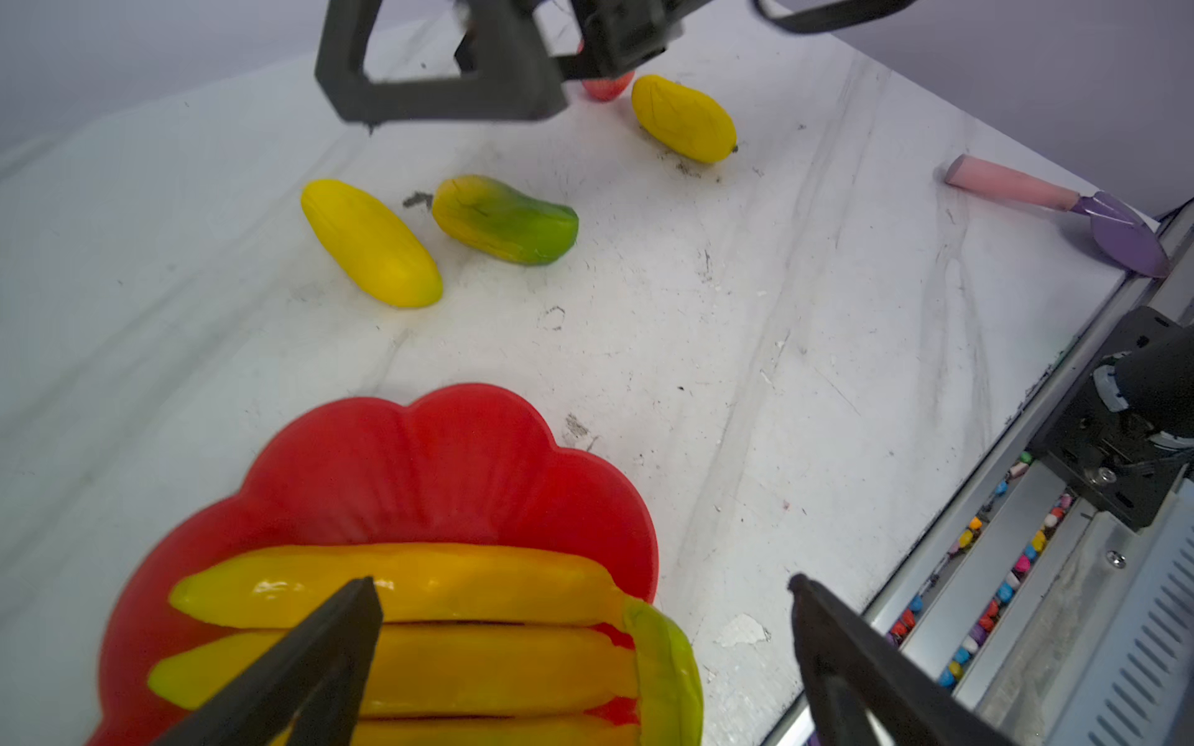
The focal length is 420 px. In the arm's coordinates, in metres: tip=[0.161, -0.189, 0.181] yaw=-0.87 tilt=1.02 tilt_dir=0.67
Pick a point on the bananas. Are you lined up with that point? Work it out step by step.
Bananas: pixel (420, 582)
Where the gripper would land if it went straight down: (571, 630)
Error right in the image ≈ -0.073 m
Error up in the image ≈ 0.019 m
Image right, in the arm's axes = (cos(yaw), sin(yaw)) = (cos(-0.87), sin(-0.87)) = (0.645, -0.764)
Image up, in the arm's axes = (-sin(yaw), cos(yaw)) = (0.764, 0.645)
Move = error right × image right + error up × image up = -0.073 × (0.645, -0.764) + 0.019 × (0.764, 0.645) = (-0.033, 0.068) m
Goal = tip + move = (0.161, -0.189) + (-0.033, 0.068) = (0.128, -0.121) m
Length of the move = √((-0.033)² + 0.068²) = 0.076 m
Lined up (within 0.02 m)? 0.076 ≥ 0.02, so no
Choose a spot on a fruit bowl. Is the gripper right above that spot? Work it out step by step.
Fruit bowl: pixel (414, 465)
Where the gripper would land if it went straight down: (571, 630)
Error right in the image ≈ -0.093 m
Error up in the image ≈ 0.079 m
Image right, in the arm's axes = (cos(yaw), sin(yaw)) = (cos(-0.87), sin(-0.87)) = (0.645, -0.764)
Image up, in the arm's axes = (-sin(yaw), cos(yaw)) = (0.764, 0.645)
Move = error right × image right + error up × image up = -0.093 × (0.645, -0.764) + 0.079 × (0.764, 0.645) = (0.000, 0.122) m
Goal = tip + move = (0.161, -0.189) + (0.000, 0.122) = (0.161, -0.067) m
Length of the move = √(0.000² + 0.122²) = 0.122 m
Lined up (within 0.02 m)? 0.122 ≥ 0.02, so no
